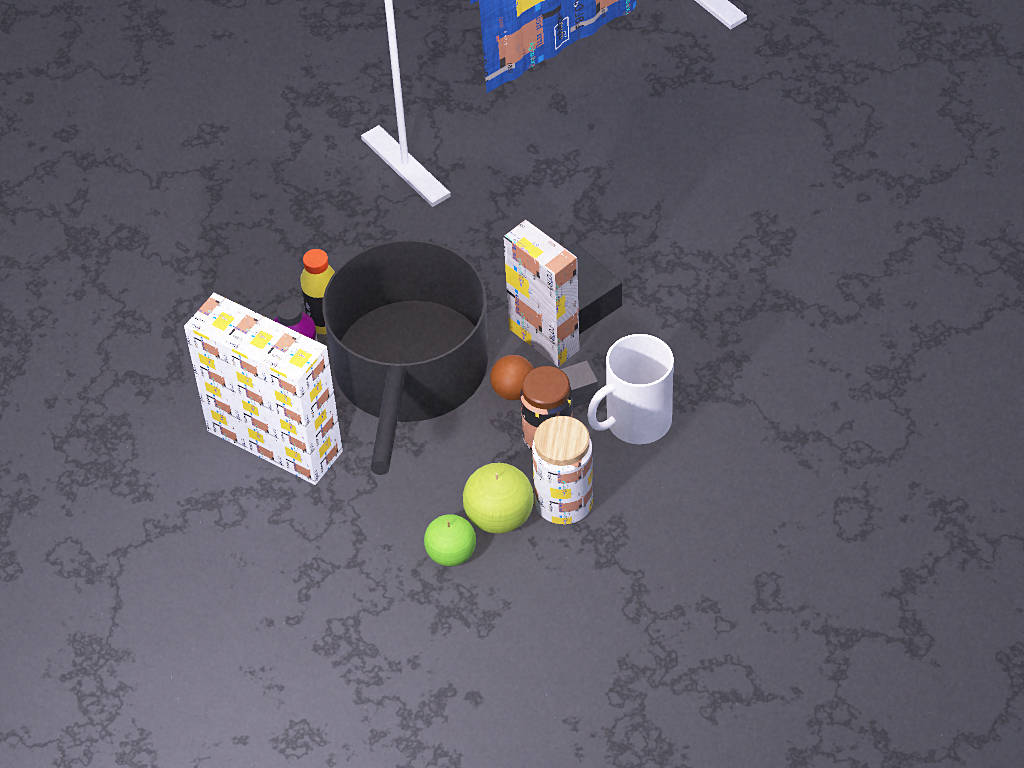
A gripper closing on the mug needs an opening of about 0.09 m.
The actual length of the mug is close to 0.13 m.
